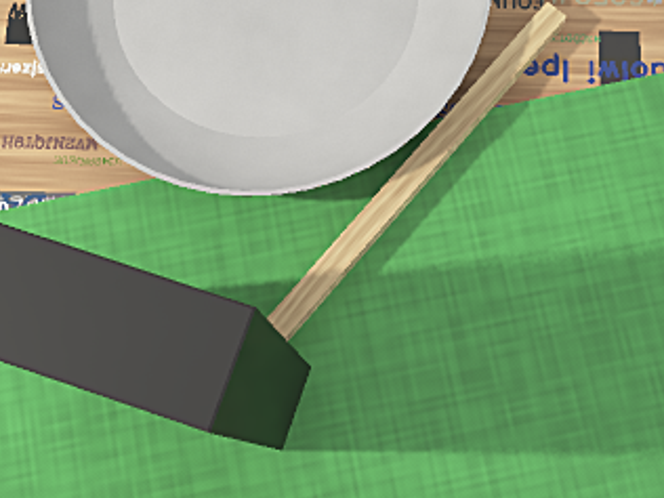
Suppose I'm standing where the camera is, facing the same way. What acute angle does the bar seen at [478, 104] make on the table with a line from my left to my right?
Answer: 49°
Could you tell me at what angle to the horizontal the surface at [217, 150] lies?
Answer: 25°
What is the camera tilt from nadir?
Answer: 12°
